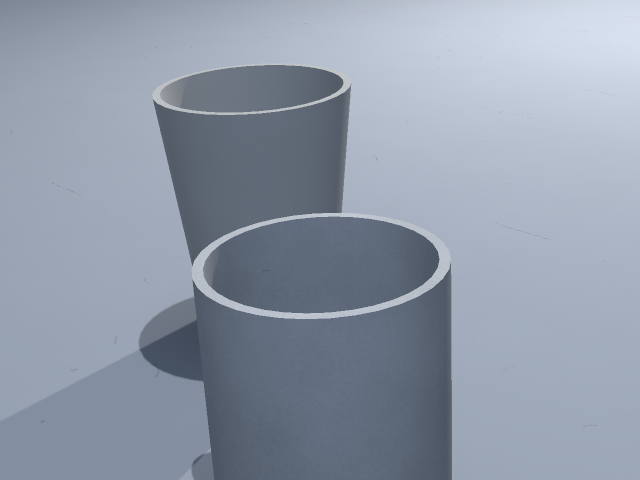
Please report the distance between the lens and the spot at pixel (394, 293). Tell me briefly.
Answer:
30.8 cm from the camera.
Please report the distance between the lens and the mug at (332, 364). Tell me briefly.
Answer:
25.2 cm from the camera.
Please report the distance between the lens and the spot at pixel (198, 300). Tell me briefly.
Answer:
26.8 cm from the camera.
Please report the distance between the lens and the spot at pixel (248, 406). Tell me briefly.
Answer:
26.3 cm from the camera.
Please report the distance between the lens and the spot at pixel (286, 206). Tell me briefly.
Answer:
39.8 cm from the camera.
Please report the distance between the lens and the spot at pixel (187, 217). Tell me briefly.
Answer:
41.4 cm from the camera.
